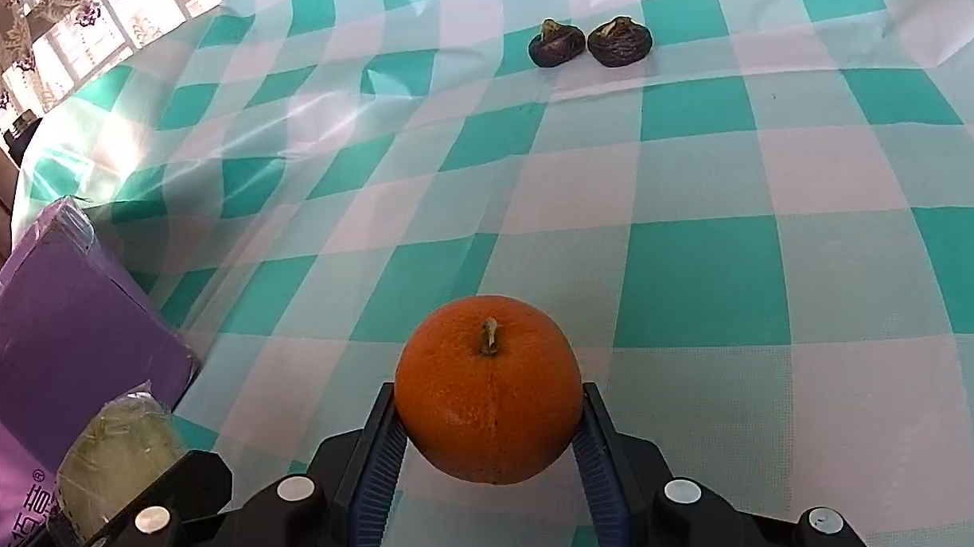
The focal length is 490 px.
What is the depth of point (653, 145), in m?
0.211
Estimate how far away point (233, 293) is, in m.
0.281
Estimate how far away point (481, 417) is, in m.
0.095
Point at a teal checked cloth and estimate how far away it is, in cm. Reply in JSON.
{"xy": [823, 242], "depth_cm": 14.0}
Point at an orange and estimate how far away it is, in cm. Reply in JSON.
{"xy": [486, 372], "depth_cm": 9.7}
